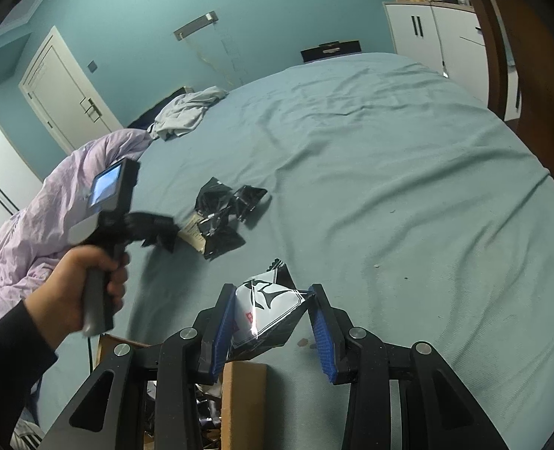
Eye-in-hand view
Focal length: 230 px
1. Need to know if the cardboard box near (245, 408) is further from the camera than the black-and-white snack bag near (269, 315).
Yes
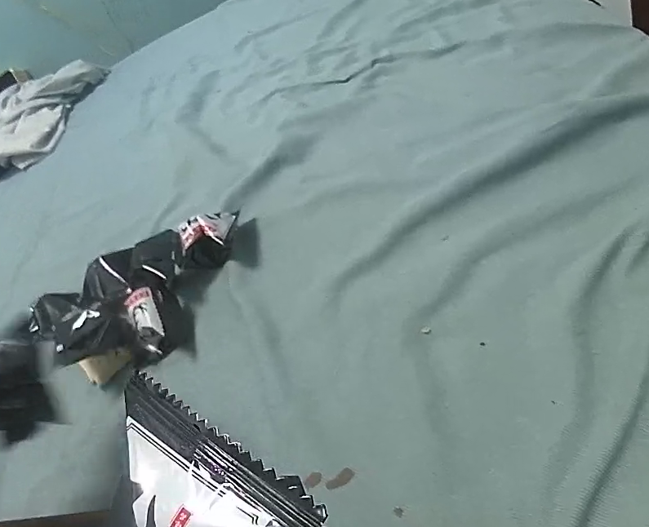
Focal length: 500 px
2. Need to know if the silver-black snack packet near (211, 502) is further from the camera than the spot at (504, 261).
No
